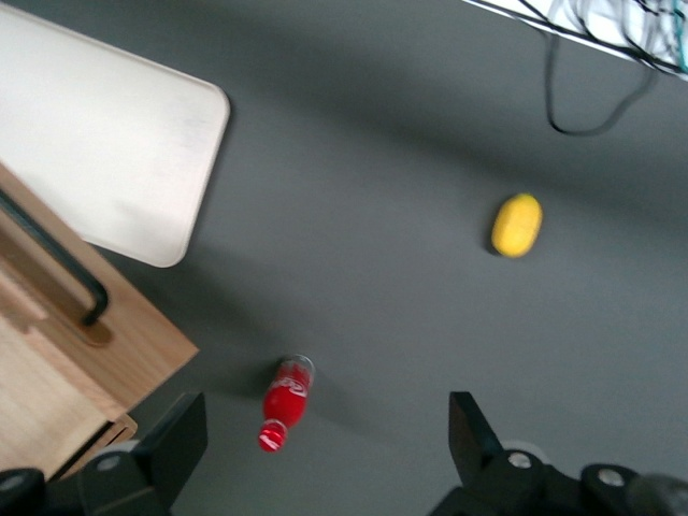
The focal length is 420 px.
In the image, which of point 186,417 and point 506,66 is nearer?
point 186,417

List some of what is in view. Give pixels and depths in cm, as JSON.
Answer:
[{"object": "red bottle", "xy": [284, 401], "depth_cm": 50.2}]

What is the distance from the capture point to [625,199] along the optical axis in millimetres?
591

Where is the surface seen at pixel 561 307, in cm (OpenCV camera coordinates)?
(31.7, 7.4, 61.5)

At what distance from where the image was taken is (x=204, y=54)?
1.851 feet

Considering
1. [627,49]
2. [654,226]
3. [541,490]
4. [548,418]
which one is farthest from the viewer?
[548,418]

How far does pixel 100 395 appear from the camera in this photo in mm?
309

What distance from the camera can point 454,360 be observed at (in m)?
0.63

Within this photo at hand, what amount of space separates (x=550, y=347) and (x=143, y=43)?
731mm

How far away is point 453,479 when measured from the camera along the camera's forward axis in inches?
25.84

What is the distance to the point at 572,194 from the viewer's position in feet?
1.94

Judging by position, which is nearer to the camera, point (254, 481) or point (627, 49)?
point (627, 49)

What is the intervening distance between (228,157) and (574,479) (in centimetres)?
57.1

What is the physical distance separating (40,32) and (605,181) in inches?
31.98

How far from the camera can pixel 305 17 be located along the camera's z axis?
21.93 inches

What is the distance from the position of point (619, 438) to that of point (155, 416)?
0.73 m

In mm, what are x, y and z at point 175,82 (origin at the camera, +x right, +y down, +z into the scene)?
(-240, -245, 570)

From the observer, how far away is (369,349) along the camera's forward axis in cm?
62.6
